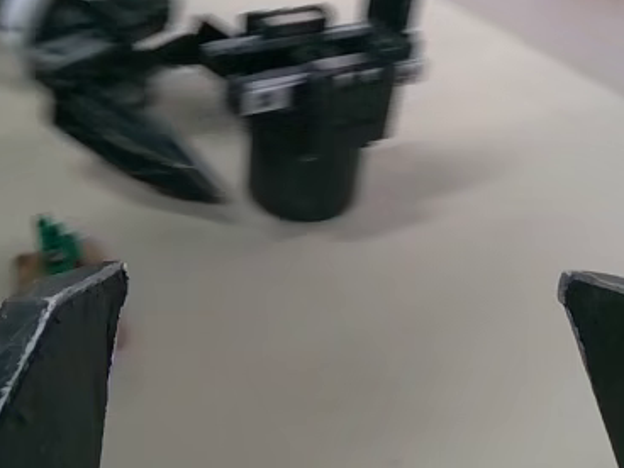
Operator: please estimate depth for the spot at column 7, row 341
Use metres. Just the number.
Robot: 0.069
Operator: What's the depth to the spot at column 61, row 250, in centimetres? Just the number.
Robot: 21.6
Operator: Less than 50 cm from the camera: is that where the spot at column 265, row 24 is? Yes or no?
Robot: yes
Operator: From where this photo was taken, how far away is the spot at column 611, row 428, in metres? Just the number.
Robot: 0.092
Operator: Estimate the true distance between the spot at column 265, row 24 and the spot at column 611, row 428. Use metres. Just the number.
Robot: 0.184
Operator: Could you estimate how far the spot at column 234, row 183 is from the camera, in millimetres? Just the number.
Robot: 273
